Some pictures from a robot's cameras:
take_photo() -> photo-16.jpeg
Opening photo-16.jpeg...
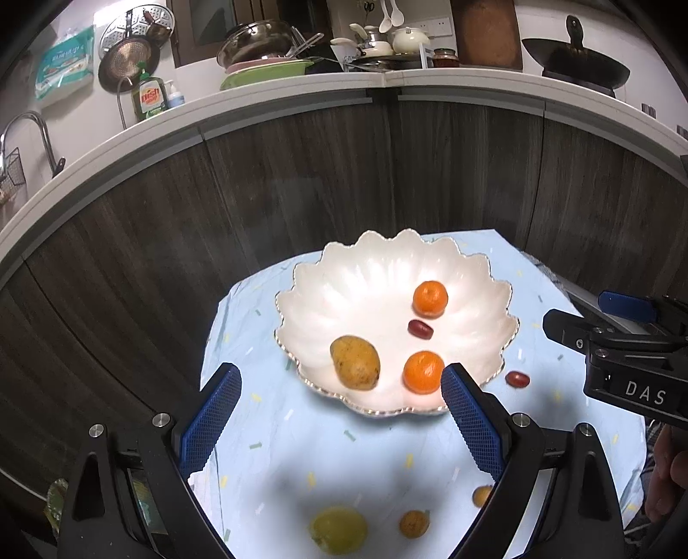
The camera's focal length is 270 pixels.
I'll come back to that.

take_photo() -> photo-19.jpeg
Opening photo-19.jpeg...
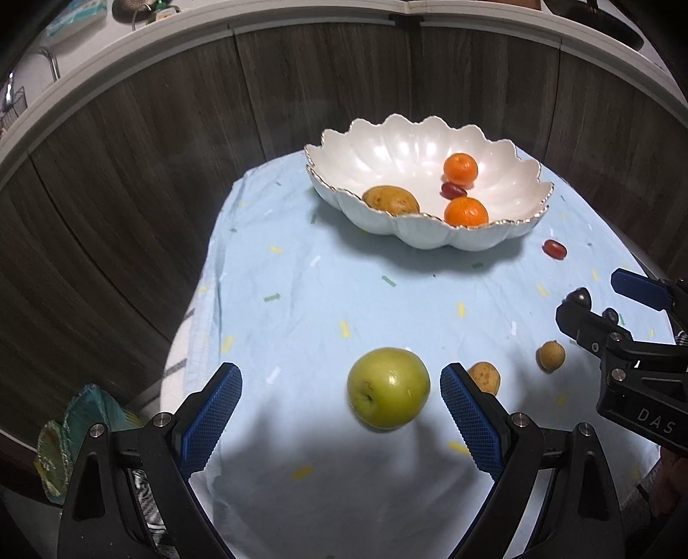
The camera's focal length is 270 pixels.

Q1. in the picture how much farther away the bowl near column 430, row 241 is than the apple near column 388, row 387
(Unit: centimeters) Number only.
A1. 6.8

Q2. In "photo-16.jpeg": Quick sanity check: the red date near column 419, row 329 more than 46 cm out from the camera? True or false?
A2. False

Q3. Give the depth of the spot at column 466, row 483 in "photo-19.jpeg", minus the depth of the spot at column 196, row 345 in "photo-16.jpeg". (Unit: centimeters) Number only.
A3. -38.6

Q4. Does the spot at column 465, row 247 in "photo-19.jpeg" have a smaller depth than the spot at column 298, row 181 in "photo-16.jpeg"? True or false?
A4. True

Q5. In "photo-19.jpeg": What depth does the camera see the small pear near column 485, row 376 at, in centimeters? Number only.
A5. 14.0

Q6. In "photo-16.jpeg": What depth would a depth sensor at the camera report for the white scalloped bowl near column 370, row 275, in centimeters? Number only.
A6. 39.3

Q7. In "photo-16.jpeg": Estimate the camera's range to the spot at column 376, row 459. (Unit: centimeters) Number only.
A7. 21.8

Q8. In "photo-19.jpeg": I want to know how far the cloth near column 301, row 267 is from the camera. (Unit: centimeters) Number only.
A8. 24.3

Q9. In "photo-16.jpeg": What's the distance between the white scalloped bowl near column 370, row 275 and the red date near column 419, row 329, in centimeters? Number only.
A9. 12.1

